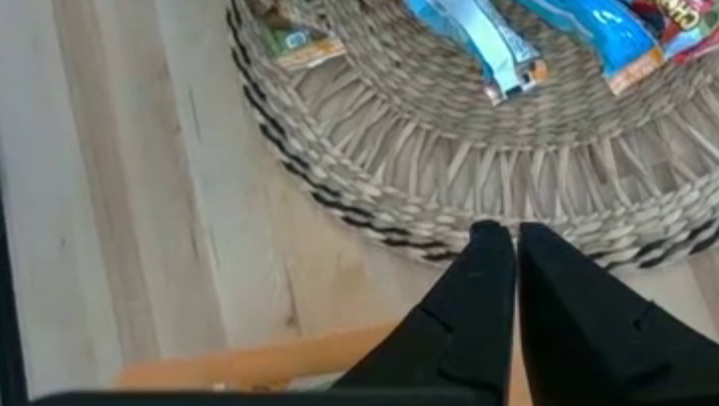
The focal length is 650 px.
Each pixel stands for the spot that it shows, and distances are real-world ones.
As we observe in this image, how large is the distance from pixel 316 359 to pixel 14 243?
0.23 meters

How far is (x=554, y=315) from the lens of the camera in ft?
0.26

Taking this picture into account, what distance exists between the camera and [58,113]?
0.45 metres

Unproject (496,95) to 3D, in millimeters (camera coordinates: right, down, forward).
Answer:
(65, -51, 301)

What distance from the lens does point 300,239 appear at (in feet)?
1.22

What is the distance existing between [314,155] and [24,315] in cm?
21.8

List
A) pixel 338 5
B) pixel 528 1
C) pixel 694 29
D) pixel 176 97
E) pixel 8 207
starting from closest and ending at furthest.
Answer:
pixel 694 29
pixel 528 1
pixel 338 5
pixel 176 97
pixel 8 207

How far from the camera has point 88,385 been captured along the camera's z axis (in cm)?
41.8

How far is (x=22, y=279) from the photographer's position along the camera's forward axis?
1.475 ft

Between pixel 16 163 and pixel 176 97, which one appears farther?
pixel 16 163

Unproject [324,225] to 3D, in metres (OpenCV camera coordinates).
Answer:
(-0.018, 0.011, 0.365)

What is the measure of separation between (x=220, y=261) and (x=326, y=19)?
15.1 centimetres

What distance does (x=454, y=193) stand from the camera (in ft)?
1.09

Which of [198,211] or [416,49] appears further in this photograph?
[198,211]

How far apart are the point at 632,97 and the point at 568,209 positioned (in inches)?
2.49

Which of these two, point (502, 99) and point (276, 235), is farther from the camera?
point (276, 235)

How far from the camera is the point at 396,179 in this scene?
346 millimetres

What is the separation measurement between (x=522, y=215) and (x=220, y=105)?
195 mm

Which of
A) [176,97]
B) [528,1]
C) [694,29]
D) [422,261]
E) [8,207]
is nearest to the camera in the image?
[694,29]

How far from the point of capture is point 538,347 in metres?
0.09

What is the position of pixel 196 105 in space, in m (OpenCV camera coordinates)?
(-0.097, -0.060, 0.410)

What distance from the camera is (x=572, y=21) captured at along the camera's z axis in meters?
0.29

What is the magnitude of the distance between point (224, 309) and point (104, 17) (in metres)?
0.21
